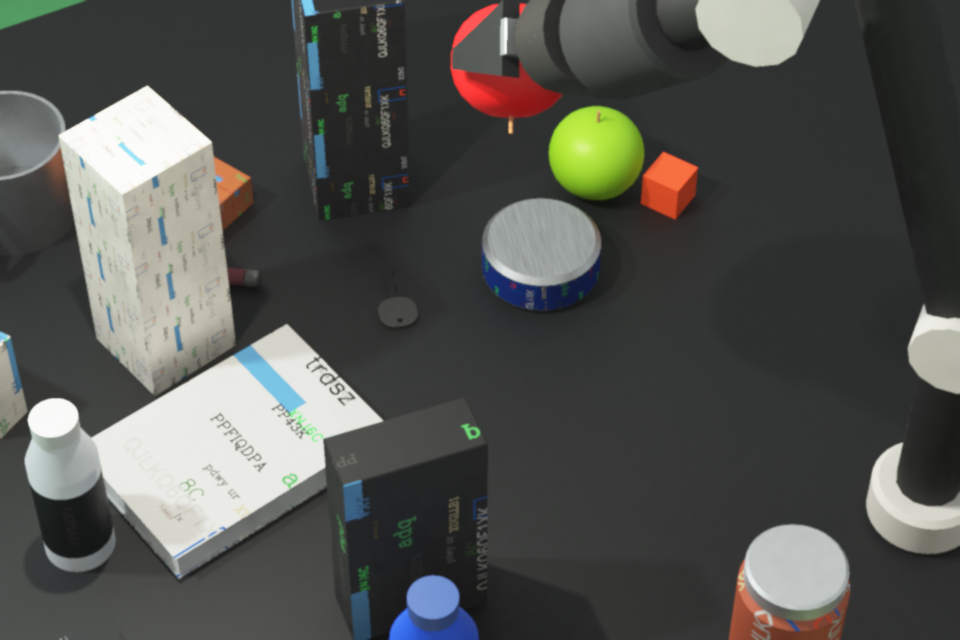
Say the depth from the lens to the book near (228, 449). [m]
1.57m
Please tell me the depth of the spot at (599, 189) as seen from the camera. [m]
1.72m
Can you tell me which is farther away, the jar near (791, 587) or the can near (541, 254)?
The can
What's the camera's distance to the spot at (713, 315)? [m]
1.68m
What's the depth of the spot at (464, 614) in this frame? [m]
1.38m
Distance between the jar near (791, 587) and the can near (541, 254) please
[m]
0.38m
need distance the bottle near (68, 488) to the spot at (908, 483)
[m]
0.54m
